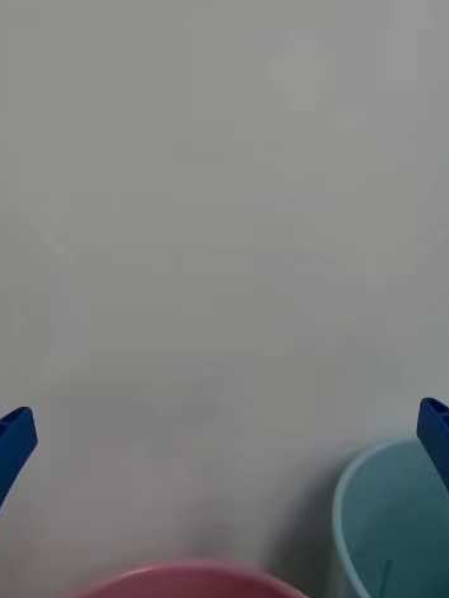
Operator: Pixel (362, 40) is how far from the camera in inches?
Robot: Roughly 9.1 in.
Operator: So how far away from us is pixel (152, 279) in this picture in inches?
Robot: 9.0 in, roughly.
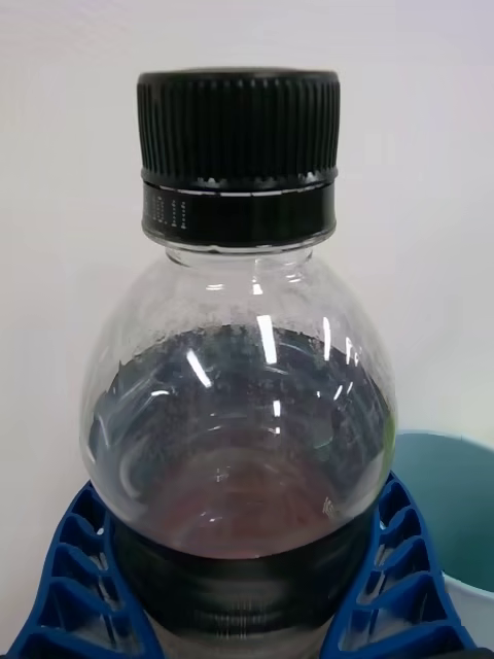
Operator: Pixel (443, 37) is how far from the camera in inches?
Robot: Roughly 10.3 in.
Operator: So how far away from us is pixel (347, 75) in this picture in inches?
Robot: 9.7 in, roughly.
